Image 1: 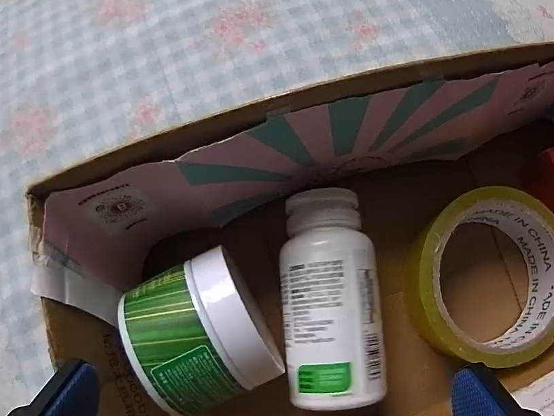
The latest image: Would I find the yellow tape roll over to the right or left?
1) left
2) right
2)

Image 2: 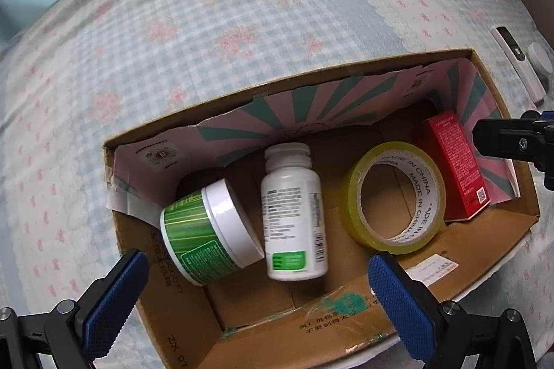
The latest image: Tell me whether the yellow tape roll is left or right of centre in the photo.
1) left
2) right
2)

